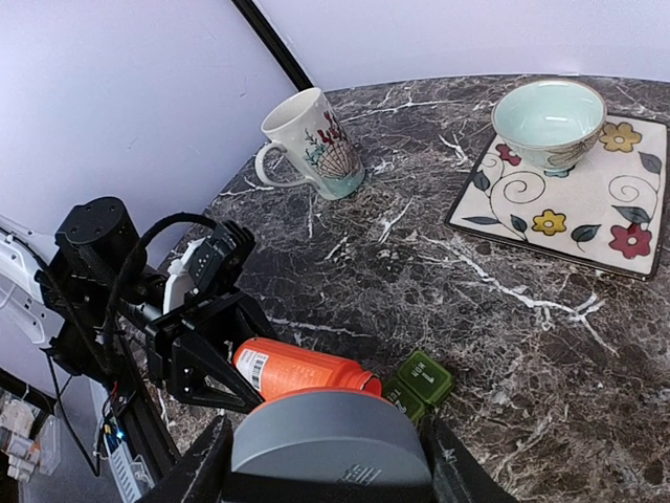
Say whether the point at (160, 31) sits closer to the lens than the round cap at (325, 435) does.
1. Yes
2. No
2. No
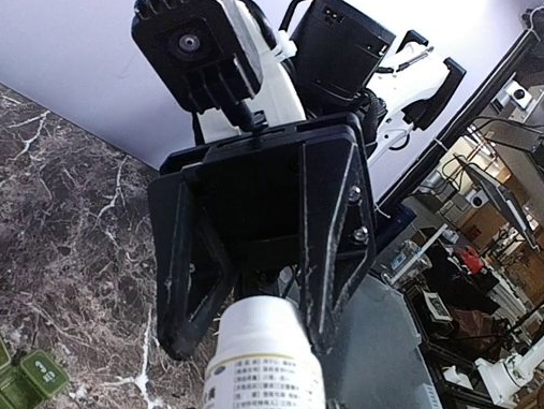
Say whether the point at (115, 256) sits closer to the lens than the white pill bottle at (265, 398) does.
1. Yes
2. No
2. No
